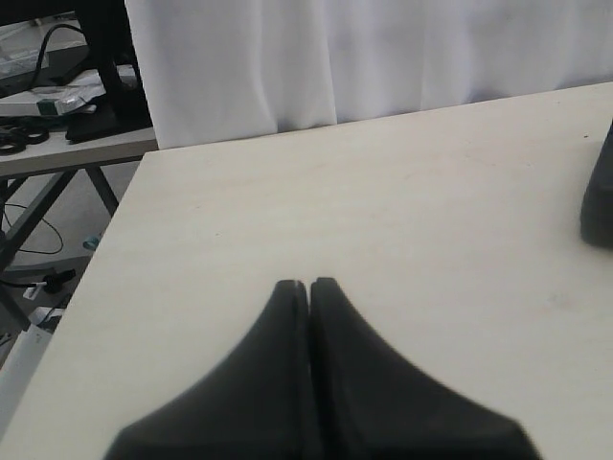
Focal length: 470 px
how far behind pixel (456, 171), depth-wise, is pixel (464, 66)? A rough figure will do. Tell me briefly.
Around 13 cm, I think.
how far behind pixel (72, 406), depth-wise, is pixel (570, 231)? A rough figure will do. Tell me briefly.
Around 9 cm, I think.
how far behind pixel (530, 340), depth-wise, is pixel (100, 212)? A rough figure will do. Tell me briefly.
Around 144 cm, I think.
